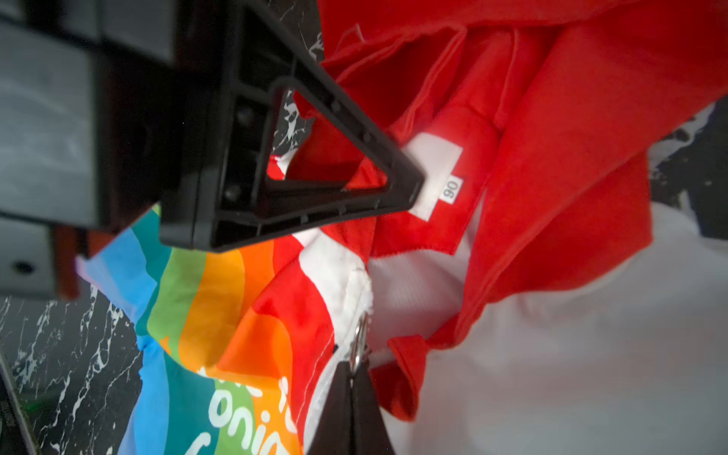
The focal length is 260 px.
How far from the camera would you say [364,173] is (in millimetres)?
98

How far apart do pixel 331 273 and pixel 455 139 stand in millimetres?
69

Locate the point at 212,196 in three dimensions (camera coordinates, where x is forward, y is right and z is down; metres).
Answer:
(0.068, -0.038, -0.009)

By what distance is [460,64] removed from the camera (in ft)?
0.344

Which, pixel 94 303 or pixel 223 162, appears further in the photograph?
pixel 94 303

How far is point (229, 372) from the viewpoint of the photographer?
0.445 ft

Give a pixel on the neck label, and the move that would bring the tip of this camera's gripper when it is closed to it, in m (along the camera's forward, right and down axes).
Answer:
(437, 173), offset (0.004, 0.032, -0.071)

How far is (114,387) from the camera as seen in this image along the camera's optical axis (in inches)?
9.85

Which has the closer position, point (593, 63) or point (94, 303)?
point (593, 63)

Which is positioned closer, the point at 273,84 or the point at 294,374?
the point at 273,84

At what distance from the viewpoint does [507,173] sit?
0.094 m

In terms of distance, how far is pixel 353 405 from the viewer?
2.83 inches

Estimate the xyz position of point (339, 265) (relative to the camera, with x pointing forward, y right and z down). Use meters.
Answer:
(0.103, -0.005, 0.013)

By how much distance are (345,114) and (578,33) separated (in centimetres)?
9.1

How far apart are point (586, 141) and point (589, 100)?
0.014m

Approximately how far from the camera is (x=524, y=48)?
98 millimetres

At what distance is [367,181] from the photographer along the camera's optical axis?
0.099 metres

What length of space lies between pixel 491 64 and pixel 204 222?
11.5cm
